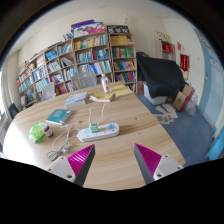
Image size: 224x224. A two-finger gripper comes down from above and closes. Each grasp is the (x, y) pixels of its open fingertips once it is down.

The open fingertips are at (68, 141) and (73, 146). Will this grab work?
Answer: No

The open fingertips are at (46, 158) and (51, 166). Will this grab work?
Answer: No

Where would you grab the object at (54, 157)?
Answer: [[57, 148], [63, 155]]

